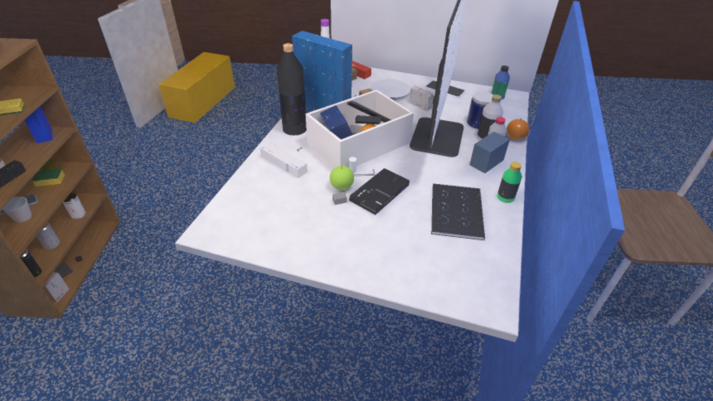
The distance from the camera to the box at pixel x=489, y=152 is 139 cm.
The surface at x=532, y=371 lies at roughly 105 cm from the camera.
For the surface at x=315, y=130 versus the surface at x=232, y=384, closer to the camera is the surface at x=315, y=130.
